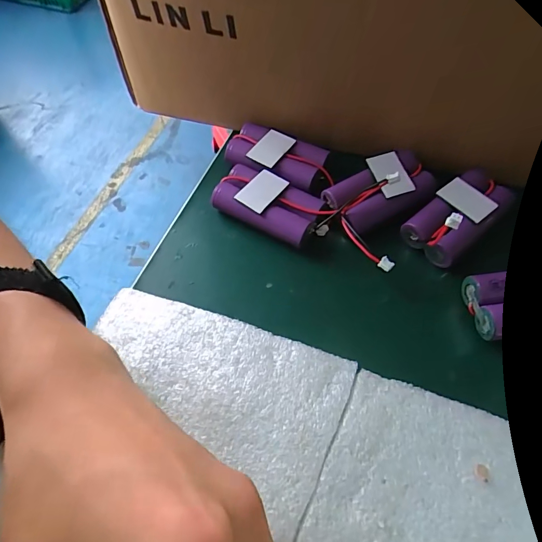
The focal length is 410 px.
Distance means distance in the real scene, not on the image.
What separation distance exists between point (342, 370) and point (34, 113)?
1.611 metres

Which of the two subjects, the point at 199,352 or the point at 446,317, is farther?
the point at 446,317

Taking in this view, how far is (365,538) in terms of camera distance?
165mm

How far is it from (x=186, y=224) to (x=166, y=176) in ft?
3.523

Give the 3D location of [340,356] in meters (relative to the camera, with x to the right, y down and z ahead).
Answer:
(0.035, 0.043, 0.207)

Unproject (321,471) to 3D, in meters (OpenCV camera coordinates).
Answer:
(0.022, 0.087, 0.178)

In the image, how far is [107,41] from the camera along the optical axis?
1826mm

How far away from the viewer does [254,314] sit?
22.2 cm

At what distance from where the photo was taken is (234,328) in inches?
8.50

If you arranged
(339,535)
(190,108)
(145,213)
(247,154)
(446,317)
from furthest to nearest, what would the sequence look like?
(145,213) > (190,108) > (247,154) > (446,317) > (339,535)

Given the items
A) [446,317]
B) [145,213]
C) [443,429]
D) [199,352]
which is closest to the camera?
[443,429]

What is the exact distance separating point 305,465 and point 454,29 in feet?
0.971

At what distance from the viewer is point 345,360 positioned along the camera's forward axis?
205mm

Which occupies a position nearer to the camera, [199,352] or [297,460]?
[297,460]

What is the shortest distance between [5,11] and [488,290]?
235.4 cm

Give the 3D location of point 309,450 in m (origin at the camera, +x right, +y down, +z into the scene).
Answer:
(0.017, 0.080, 0.182)

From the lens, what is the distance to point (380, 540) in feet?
0.538

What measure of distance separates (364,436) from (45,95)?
170.6cm

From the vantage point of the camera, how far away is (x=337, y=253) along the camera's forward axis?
256mm

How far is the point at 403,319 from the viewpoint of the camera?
0.751ft

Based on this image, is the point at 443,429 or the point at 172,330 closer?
the point at 443,429

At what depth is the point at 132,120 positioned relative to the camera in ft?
5.109

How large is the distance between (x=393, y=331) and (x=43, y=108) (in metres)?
1.608
